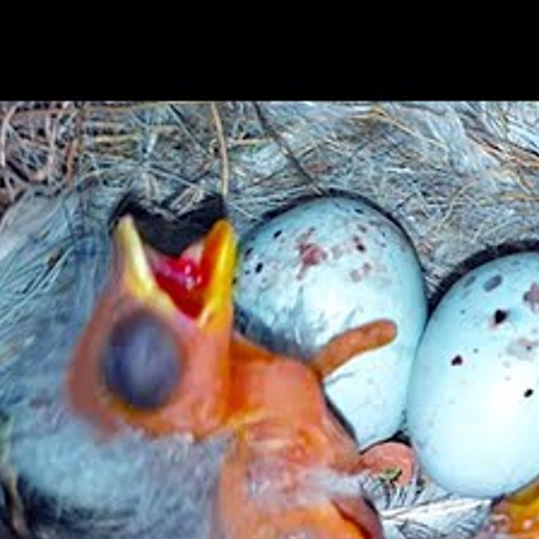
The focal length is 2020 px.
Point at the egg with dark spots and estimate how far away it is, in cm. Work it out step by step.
Position in the image: (338, 297)
Endpoints: (292, 208), (400, 424)
Size in pixels = sqrt((400 - 292)^2 + (424 - 208)^2) = 241 px
Actual size: about 1.8 cm
Depth = focal length * actual size / size in pixels = 2020 * 1.8 / 241 = 15.1 cm
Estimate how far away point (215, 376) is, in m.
0.140
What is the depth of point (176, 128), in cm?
16.0
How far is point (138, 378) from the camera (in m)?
0.138
